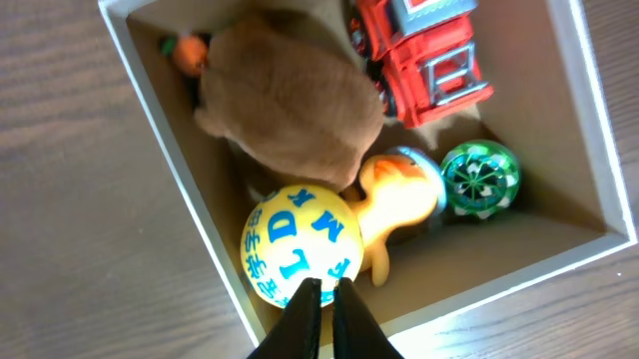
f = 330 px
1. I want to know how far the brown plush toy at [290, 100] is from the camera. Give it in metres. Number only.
0.154
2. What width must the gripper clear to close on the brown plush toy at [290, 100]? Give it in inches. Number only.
3.7
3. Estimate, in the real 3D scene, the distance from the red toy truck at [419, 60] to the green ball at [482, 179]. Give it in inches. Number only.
3.8
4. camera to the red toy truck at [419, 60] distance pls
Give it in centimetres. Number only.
17.6
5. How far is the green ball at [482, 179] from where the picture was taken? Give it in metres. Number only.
0.222
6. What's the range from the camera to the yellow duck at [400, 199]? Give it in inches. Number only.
7.6
